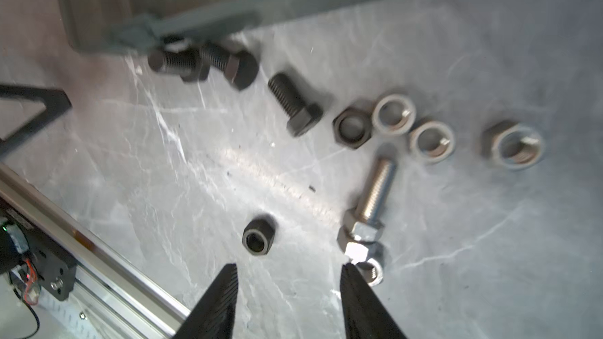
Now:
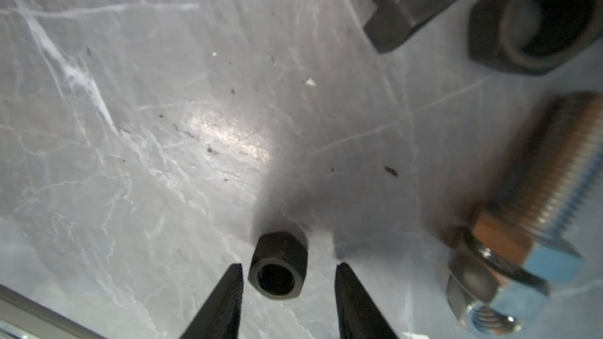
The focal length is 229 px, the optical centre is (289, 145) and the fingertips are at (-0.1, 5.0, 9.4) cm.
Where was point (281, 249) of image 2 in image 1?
[258, 226]
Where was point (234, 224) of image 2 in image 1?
[238, 214]
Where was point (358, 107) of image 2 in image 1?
[294, 157]
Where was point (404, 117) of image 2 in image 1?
[315, 163]
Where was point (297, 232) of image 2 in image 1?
[269, 219]
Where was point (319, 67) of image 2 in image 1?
[276, 138]
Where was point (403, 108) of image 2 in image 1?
[314, 159]
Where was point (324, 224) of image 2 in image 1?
[283, 215]
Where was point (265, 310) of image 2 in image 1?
[253, 270]
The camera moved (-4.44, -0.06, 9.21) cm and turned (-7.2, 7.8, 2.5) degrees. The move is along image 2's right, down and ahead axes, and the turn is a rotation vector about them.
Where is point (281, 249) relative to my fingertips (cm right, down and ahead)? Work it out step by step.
Match in image 1: (258, 226)
Lens distortion: small
Corrected for the turn = (258, 226) rotated by (7.2, -7.8, -2.5) degrees = (230, 198)
Parallax in x = 230 − 281 = -51 px
Pixels from centre = 230 − 289 = -59 px
Depth = (focal length × move right − pixels from centre × move ahead) ÷ parallax = (229 × (-4.44) − (-59) × 9.21) ÷ (-51) = (-1016.76 − (-543.39)) ÷ (-51) = -473.37 ÷ (-51) = 9.3 cm
Right of the camera ≈ -0.3 cm
Down from the camera ≈ 4.0 cm
Offset = (right, down, depth) − fingertips = (-0.3, 4.0, 9.3) − (-0.1, 5.0, 9.4) = (-0.2, -1.0, -0.1) cm
Is that point where the fingertips would close? yes
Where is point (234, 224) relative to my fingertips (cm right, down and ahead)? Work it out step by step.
Match in image 1: (238, 214)
Lens distortion: small
Corrected for the turn = (238, 214) rotated by (7.2, -7.8, -2.5) degrees = (209, 188)
Parallax in y = 188 − 224 = -36 px
Pixels from centre = 188 − 145 = 43 px
Depth = (focal length × move down − pixels from centre × move ahead) ÷ parallax = (229 × (-0.06) − 43 × 9.21) ÷ (-36) = (-13.74 − 396.03) ÷ (-36) = -409.77 ÷ (-36) = 11.4 cm
Right of the camera ≈ -2.7 cm
Down from the camera ≈ 3.7 cm
Offset = (right, down, depth) − fingertips = (-2.7, 3.7, 11.4) − (-0.1, 5.0, 9.4) = (-2.6, -1.3, 2.0) cm
Is that point where the fingertips would close? no
